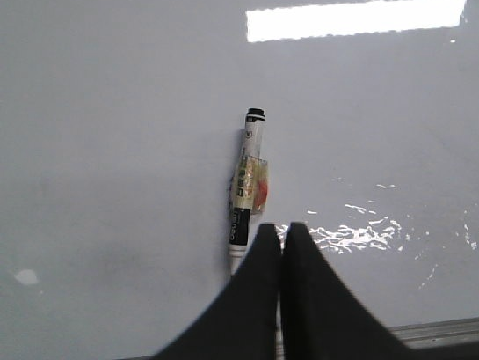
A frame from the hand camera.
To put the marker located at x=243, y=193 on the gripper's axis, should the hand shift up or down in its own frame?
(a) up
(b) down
(b)
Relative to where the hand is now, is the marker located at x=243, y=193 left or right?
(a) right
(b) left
(b)
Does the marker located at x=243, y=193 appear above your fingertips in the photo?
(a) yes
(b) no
(a)
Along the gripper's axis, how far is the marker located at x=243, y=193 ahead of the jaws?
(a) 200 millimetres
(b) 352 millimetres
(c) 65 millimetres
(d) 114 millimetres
(a)
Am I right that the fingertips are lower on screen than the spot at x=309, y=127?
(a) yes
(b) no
(a)
